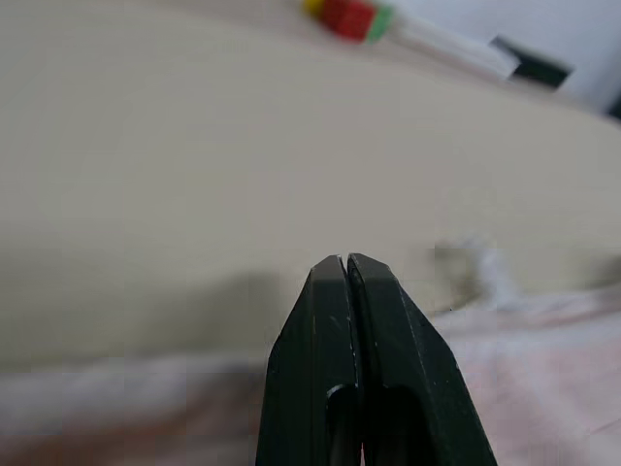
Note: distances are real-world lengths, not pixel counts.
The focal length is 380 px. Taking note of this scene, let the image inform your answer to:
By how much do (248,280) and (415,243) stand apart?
0.07 m

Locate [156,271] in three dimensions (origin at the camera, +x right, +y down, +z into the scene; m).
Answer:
(-0.040, 0.010, 0.100)

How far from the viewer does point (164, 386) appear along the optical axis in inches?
2.94

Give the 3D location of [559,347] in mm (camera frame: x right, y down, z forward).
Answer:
(77, 35, 116)

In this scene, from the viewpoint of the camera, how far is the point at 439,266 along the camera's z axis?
0.14 m

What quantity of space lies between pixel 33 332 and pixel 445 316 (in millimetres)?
115

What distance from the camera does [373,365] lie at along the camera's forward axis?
0.199ft

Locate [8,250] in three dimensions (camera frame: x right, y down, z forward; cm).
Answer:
(-7.3, 0.4, 9.1)

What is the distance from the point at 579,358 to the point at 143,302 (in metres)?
0.13

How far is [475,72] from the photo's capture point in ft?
1.55

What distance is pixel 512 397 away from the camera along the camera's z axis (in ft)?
0.32

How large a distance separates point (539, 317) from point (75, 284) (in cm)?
14.3

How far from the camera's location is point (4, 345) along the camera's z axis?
0.248ft

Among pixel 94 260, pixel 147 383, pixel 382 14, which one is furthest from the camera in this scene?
pixel 382 14

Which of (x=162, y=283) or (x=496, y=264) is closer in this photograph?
(x=162, y=283)

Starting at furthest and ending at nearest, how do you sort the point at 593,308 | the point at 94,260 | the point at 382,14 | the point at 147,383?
the point at 382,14 → the point at 593,308 → the point at 94,260 → the point at 147,383

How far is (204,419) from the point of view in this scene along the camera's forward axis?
0.251 ft

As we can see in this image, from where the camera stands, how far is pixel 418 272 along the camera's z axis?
0.14m

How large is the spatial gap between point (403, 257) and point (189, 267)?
2.99 inches

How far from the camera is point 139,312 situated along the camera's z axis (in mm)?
90

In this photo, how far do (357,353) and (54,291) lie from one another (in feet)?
0.23

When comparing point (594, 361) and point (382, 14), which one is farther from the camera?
point (382, 14)
